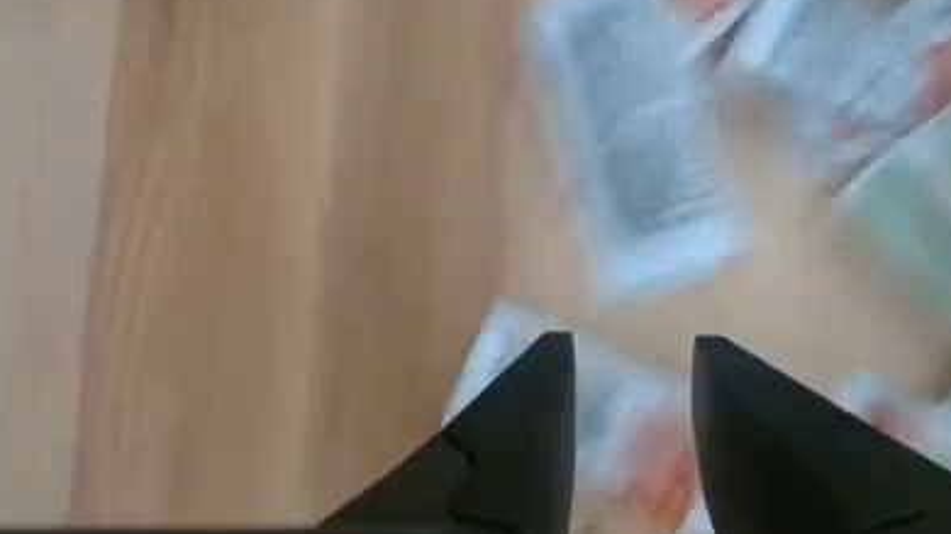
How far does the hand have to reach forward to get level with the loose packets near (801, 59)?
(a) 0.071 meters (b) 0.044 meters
a
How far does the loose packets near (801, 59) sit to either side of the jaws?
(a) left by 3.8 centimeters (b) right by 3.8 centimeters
b
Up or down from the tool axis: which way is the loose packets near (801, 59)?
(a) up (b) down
a
